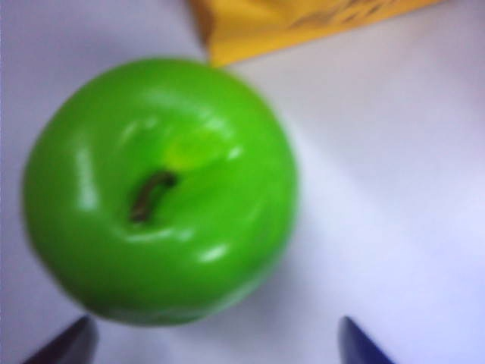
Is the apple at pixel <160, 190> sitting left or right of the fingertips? left
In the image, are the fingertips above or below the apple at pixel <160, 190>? below
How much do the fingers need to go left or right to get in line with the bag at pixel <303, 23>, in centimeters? 3.2 centimeters to the right
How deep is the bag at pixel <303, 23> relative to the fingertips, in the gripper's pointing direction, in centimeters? 10.3 centimeters
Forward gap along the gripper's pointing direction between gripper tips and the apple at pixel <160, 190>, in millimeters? 13 millimeters
